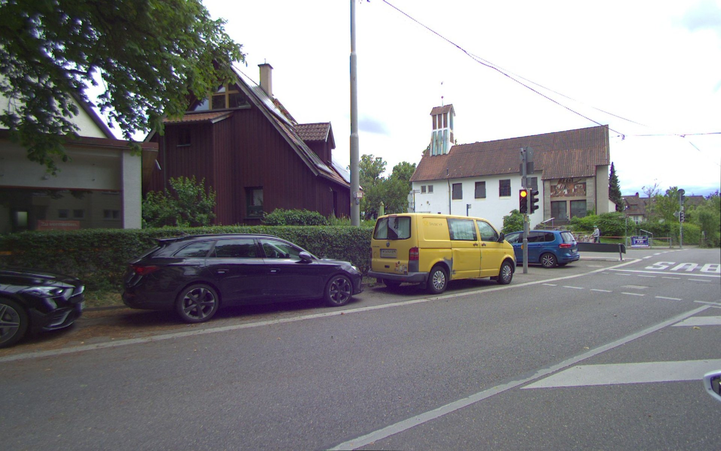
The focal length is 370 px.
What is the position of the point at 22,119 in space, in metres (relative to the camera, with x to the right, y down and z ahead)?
(-7.25, -2.22, 7.88)

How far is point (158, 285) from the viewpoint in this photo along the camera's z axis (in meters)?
5.77

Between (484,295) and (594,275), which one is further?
(594,275)

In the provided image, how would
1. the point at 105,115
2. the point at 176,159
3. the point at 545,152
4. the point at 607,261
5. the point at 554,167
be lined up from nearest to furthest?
the point at 105,115 < the point at 176,159 < the point at 607,261 < the point at 554,167 < the point at 545,152

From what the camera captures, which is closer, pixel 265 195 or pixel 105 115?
pixel 105 115

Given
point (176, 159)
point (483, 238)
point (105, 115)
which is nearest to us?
point (105, 115)

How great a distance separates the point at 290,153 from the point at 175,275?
425 inches

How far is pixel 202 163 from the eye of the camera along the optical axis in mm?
15431

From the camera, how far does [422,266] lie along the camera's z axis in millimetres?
8861

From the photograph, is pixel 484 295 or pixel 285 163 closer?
pixel 484 295

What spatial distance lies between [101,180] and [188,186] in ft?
8.48

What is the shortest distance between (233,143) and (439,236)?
11319 mm

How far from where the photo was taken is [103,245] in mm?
7743

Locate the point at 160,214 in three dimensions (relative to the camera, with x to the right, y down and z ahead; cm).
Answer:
(-772, -50, 1408)

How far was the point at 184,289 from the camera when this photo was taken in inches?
234

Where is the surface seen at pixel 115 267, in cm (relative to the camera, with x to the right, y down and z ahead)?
(-538, 81, 803)

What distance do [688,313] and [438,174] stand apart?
4816 cm

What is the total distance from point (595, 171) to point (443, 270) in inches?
1729

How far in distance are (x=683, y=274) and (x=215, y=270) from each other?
1414 centimetres

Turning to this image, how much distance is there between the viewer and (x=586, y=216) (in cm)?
3783

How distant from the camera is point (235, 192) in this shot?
655 inches

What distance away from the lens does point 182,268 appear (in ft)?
19.8

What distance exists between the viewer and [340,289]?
25.3 feet
